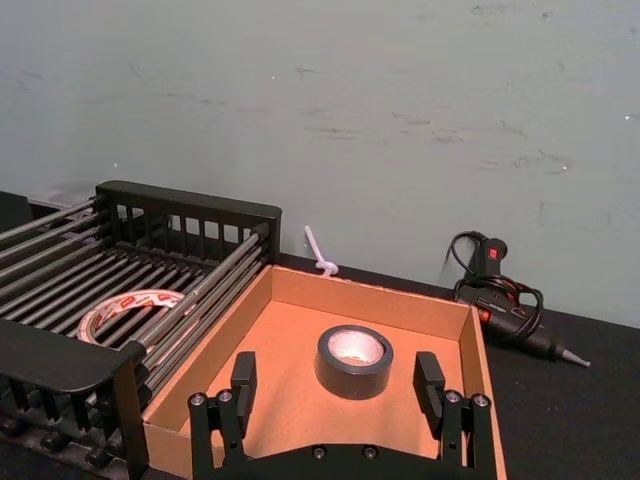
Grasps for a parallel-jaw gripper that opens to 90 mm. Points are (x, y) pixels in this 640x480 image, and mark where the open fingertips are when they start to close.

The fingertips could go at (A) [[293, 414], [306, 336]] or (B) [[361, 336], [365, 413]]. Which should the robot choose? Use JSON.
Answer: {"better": "B", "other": "slips"}

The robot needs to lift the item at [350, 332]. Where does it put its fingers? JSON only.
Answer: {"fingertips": [[303, 361], [403, 378]]}

